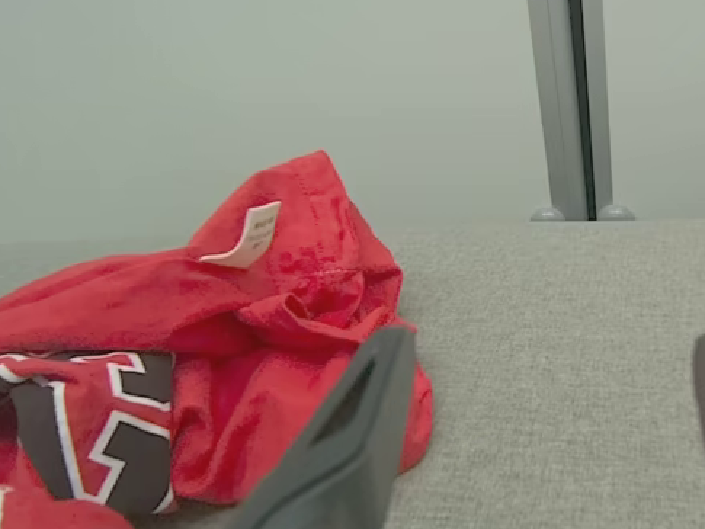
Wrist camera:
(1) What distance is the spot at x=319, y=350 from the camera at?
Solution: ~264 mm.
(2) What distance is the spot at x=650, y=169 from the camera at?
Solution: ~638 mm.
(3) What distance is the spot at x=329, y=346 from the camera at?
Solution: ~262 mm.
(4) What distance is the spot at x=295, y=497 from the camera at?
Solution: ~78 mm.
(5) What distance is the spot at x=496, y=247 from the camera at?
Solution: ~391 mm.
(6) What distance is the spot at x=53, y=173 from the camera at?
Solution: ~938 mm.
